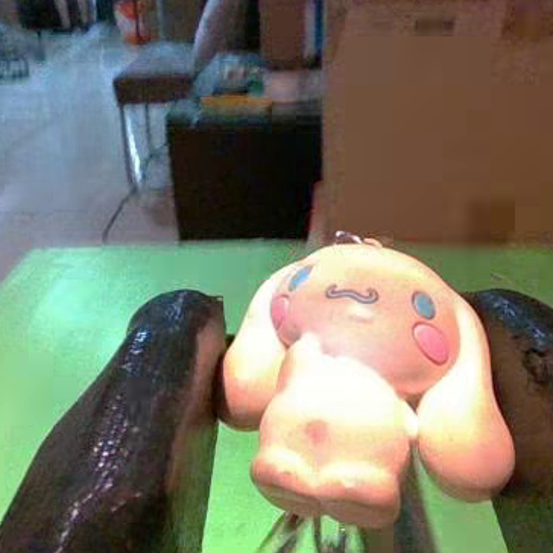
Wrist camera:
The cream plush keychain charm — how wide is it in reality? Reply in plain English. 0.038 m
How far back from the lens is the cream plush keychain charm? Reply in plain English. 0.082 m from the camera.
